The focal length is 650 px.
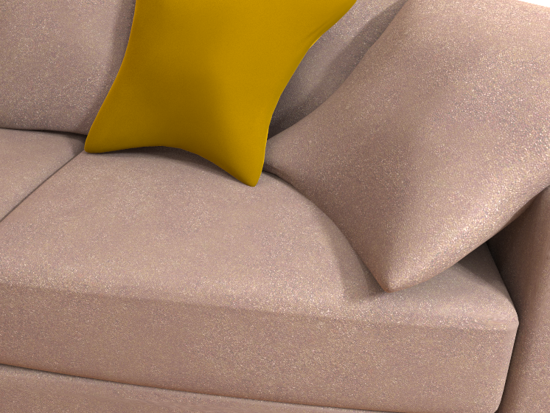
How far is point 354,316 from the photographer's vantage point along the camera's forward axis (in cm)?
114

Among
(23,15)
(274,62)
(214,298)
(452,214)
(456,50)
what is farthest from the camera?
(23,15)

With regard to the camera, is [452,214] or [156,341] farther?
[156,341]

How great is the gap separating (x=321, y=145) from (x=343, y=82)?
0.29m

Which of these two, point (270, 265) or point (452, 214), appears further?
point (270, 265)

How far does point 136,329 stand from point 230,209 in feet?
1.07

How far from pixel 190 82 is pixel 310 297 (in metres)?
0.61

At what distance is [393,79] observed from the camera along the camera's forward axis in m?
1.34

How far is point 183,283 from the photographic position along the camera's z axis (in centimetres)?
116

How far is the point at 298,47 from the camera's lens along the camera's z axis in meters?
1.50

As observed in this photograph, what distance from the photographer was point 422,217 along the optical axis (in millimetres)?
1102

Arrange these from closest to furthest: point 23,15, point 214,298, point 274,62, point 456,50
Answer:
point 214,298
point 456,50
point 274,62
point 23,15

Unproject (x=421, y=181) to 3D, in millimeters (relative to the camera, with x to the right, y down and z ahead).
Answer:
(251, -43, 1140)

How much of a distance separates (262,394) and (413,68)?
27.4 inches

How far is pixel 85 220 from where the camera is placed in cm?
133

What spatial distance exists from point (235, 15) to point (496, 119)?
649 millimetres

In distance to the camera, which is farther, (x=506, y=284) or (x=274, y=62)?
(x=274, y=62)

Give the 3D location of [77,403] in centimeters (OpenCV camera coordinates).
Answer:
(-39, 39, 129)

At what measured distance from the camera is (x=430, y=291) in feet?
3.83

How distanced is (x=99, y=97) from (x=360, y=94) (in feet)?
2.49

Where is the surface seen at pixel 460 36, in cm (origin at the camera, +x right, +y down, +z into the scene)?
(36, -33, 128)

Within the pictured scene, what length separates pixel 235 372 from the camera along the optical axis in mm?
1213

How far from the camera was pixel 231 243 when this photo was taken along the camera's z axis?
1.26 m
